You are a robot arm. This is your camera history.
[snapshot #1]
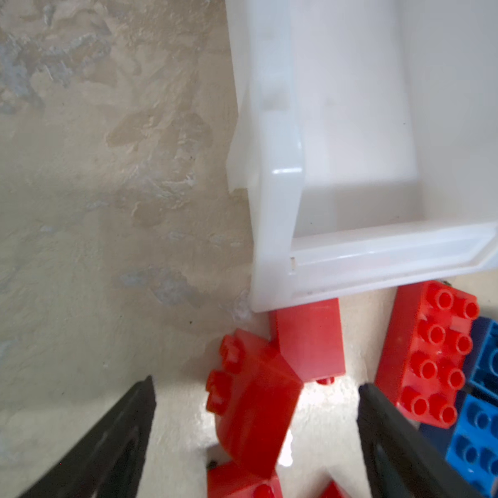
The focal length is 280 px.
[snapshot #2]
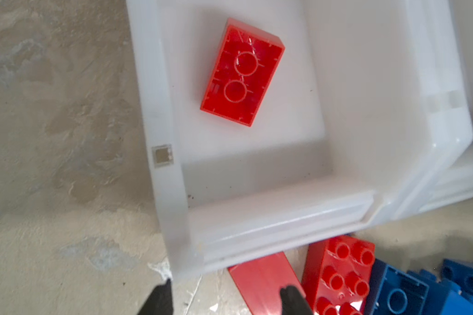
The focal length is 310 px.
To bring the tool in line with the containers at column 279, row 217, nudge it right.
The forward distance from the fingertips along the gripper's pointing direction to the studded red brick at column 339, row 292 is 5.8 cm.
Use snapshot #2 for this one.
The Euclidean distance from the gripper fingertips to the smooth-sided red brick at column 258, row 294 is 8.7 cm.
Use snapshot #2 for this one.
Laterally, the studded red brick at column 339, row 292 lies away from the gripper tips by 6.5 cm right.
